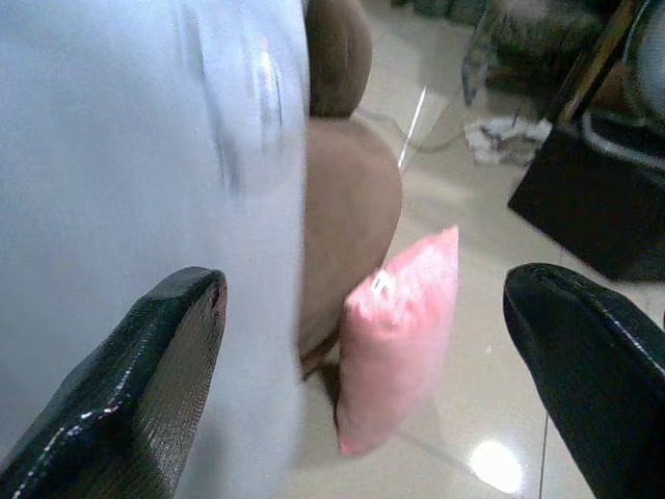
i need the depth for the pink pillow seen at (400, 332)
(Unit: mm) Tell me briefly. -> It's 612mm away.
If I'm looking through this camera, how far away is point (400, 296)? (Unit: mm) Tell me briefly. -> The depth is 621mm.
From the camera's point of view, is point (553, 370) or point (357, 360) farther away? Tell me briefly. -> The more distant is point (357, 360).
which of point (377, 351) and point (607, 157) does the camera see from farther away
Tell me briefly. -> Looks like point (607, 157).
